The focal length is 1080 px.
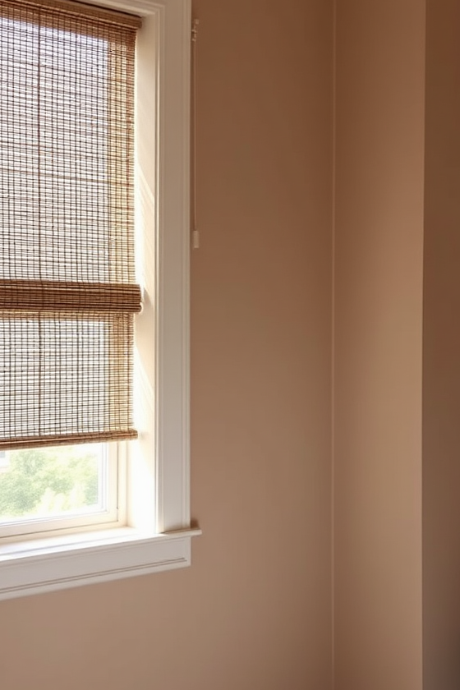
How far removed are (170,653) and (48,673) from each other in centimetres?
40

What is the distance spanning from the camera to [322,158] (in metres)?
3.49

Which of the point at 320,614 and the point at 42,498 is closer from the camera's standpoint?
the point at 42,498

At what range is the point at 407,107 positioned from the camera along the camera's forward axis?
3.30 meters

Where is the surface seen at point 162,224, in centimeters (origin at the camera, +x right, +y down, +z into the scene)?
(-19, -33, 304)

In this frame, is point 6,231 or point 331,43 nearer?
point 6,231

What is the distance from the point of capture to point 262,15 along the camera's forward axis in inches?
131

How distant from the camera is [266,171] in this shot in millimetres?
3325

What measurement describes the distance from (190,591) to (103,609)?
31 cm

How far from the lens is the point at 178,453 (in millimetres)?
3068

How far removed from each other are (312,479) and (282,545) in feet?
0.78

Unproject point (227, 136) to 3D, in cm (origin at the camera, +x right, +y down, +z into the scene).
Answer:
(-1, -61, 322)

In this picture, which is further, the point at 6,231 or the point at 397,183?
the point at 397,183

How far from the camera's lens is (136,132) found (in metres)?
3.08

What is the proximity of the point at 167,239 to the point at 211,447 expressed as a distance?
623 millimetres

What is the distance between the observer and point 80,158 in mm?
2964

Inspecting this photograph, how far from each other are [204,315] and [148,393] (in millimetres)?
301

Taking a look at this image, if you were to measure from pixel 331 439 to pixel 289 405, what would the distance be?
0.23m

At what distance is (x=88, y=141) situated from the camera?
9.79 feet

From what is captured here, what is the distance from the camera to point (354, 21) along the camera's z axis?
3466 mm

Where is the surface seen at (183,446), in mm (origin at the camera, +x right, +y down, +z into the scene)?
(-133, 291, 3081)
